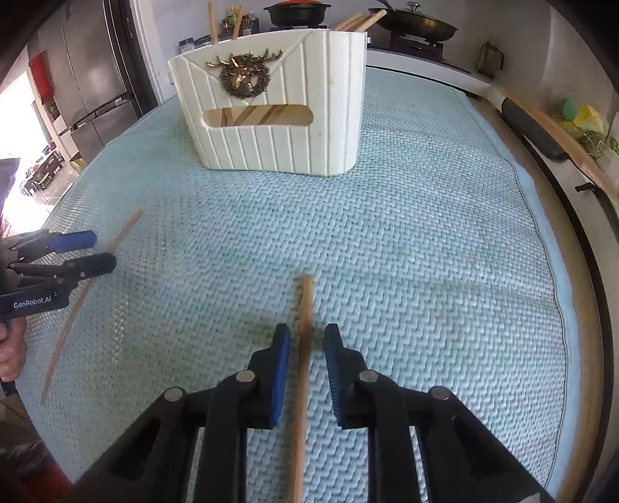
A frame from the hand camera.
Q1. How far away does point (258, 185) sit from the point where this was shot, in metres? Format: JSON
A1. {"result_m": 0.190}

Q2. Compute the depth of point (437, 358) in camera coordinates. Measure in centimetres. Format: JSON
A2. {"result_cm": 11.5}

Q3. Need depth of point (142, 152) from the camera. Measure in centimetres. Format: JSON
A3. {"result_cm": 27.3}

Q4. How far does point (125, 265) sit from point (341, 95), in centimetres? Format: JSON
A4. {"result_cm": 21.4}

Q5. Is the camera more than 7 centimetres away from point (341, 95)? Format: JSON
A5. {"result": true}

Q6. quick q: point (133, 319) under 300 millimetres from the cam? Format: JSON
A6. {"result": true}

